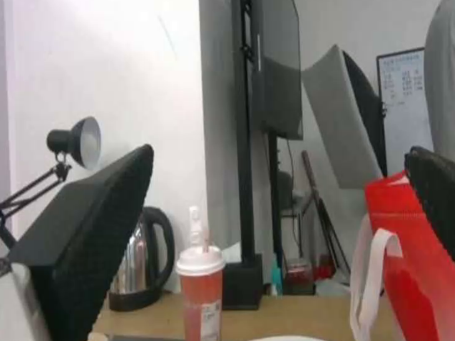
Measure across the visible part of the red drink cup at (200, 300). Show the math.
Physical size ≈ 6.6 cm
Edge pixels: (183, 300), (221, 300)
Apparent size = 221 - 183 = 38 px
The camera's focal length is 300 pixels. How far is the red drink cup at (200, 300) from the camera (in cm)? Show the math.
Depth = focal length * physical size / apparent size = 300 * 6.6 / 38 = 52.1 cm
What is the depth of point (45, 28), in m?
1.153
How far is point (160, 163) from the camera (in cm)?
103.0
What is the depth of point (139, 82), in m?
1.050
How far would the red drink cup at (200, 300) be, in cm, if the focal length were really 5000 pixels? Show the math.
Depth = focal length * physical size / apparent size = 5000 * 6.6 / 38 = 868.4 cm
